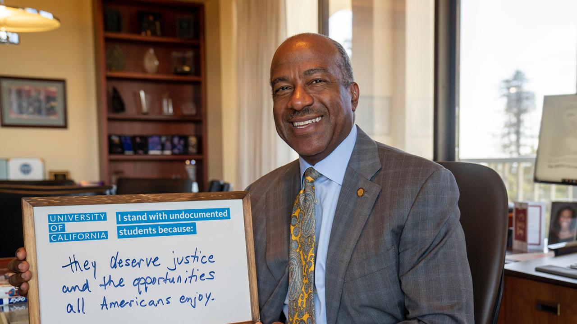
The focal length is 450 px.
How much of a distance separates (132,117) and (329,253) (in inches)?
163

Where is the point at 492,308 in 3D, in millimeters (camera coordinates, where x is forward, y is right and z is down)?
(982, 446, 322)

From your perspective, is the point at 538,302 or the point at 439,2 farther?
the point at 439,2

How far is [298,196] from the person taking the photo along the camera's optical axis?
1.20 metres

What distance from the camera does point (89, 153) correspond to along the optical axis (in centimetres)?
493

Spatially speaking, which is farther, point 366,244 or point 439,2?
point 439,2

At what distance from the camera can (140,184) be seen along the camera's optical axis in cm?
279

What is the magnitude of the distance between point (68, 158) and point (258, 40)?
258cm

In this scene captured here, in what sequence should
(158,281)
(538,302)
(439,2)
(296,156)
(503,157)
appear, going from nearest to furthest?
(158,281) < (538,302) < (439,2) < (503,157) < (296,156)

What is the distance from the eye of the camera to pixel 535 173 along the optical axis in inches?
65.9

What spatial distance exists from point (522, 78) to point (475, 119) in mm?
463

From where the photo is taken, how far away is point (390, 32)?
2352 mm

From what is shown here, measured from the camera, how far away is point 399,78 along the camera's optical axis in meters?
2.30

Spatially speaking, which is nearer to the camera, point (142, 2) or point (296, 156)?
point (296, 156)

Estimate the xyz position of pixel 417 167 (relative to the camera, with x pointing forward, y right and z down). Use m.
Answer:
(1.05, 0.30, 0.01)

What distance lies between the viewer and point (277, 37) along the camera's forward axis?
3410 mm

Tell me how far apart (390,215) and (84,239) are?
0.68 metres

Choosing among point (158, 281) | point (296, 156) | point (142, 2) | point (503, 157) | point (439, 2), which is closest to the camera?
point (158, 281)

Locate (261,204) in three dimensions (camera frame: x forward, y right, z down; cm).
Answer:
(128, -8, 12)

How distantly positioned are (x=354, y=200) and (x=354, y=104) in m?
0.30

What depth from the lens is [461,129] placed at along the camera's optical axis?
83.7 inches

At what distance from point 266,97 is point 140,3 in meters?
2.22

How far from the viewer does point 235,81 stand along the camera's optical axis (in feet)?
14.9
